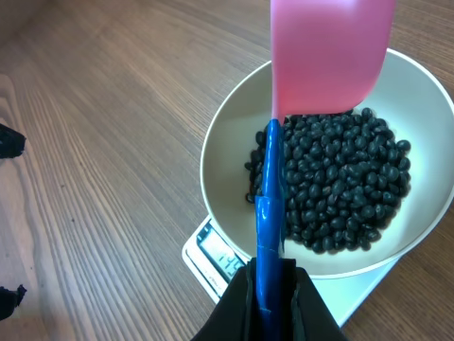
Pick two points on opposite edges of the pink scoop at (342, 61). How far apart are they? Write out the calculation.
Real span ≈ 3.7 cm
Edge pixels: (272, 61), (383, 61)
Span in the image = 383 - 272 = 111 px
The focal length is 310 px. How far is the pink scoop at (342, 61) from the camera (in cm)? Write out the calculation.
Depth = focal length × real span / span in the image = 310 × 3.7 / 111 = 10.3 cm
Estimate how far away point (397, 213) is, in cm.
22.3
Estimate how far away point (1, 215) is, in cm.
43.7
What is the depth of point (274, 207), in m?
0.090
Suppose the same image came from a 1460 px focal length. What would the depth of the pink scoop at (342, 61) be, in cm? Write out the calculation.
Depth = focal length × real span / span in the image = 1460 × 3.7 / 111 = 48.7 cm
